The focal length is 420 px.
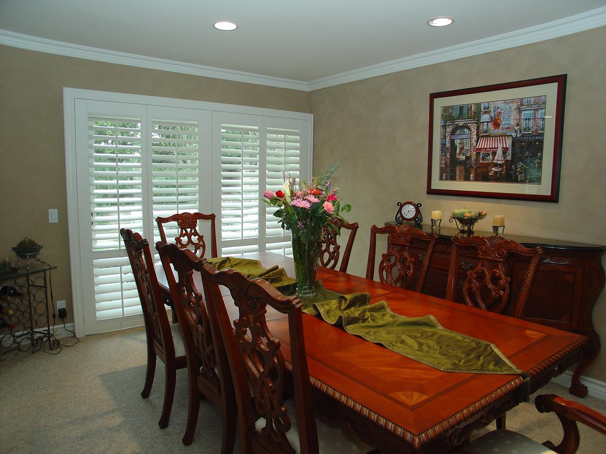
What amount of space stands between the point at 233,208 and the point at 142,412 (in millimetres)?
2265

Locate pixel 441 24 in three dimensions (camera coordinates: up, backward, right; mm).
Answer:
(1403, -2939, 961)

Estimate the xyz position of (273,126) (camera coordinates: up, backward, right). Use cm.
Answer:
(112, -471, -33)

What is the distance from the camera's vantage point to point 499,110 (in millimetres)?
3301

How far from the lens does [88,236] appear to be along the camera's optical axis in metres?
3.73

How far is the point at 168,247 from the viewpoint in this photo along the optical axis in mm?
1949

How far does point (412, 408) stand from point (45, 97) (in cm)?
372

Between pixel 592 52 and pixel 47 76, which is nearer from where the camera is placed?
pixel 592 52

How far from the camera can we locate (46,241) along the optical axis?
3650mm

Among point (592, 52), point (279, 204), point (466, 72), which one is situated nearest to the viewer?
point (279, 204)

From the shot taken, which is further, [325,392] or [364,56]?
[364,56]

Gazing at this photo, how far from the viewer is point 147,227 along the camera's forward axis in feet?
13.0

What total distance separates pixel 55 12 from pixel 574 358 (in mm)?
3542

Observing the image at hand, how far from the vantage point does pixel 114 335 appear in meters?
3.85

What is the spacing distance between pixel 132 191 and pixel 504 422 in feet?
11.0

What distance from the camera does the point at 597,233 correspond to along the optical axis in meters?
2.86

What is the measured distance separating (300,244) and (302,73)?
2.80 meters

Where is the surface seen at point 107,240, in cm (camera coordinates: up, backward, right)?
(-13, -381, -175)

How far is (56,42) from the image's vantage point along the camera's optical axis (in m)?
3.46

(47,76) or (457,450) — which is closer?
(457,450)

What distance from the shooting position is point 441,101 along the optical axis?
3.69 metres

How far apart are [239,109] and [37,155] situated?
6.28 ft

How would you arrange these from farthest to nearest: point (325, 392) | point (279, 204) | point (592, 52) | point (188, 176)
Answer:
1. point (188, 176)
2. point (592, 52)
3. point (279, 204)
4. point (325, 392)
